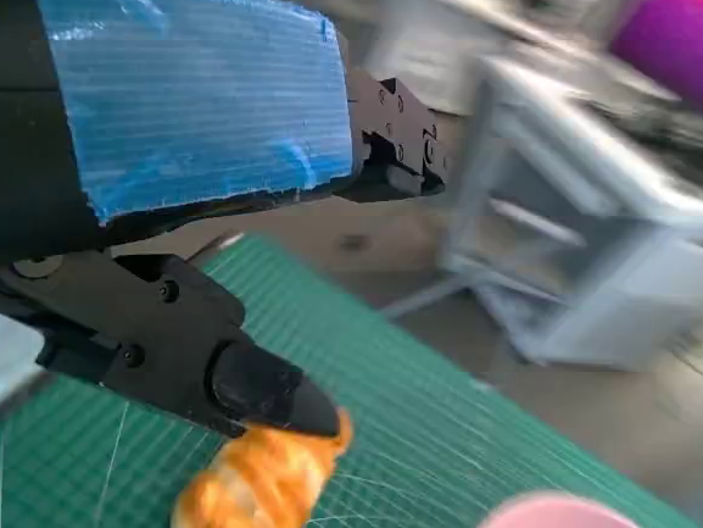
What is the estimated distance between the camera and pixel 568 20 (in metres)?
2.601

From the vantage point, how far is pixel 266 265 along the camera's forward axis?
0.408 meters

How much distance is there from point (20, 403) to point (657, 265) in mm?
1232

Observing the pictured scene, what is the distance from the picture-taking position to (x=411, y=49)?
8.084ft

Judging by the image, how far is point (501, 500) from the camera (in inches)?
13.54

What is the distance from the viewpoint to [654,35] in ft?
3.829

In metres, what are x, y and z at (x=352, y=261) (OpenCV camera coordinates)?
(0.004, -0.008, 1.445)

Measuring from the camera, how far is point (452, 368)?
1.391 ft

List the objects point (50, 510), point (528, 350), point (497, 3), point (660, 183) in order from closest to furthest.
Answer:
point (50, 510), point (660, 183), point (528, 350), point (497, 3)

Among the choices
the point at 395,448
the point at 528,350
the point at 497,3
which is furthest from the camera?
the point at 497,3

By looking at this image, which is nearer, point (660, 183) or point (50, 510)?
point (50, 510)

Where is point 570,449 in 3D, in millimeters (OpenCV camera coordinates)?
(192, 162, 415)

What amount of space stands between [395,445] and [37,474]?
0.699ft

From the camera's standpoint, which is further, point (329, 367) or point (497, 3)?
point (497, 3)

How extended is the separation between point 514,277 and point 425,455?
89.8 centimetres

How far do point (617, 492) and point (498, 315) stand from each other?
3.546ft

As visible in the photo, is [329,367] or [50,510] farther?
[329,367]

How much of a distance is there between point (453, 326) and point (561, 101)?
659 mm

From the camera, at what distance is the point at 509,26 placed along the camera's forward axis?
2.440m

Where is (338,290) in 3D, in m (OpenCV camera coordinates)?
(-0.012, 0.024, 0.428)

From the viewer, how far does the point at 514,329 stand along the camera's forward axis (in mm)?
1408

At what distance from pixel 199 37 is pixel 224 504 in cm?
22.1

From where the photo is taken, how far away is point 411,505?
310 mm
